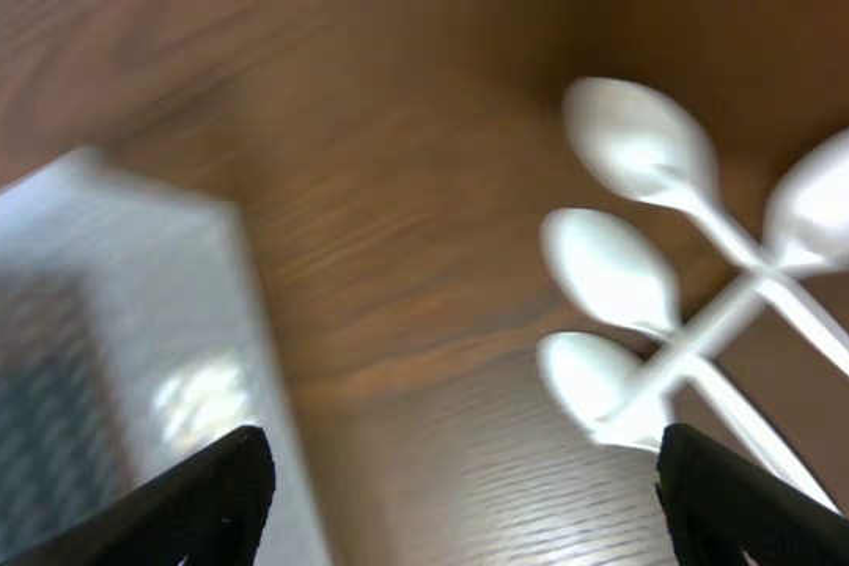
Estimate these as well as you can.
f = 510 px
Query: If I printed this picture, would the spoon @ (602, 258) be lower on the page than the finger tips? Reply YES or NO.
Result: NO
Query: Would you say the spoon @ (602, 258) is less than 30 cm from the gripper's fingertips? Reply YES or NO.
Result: YES
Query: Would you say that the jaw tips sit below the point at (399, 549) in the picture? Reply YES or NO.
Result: NO
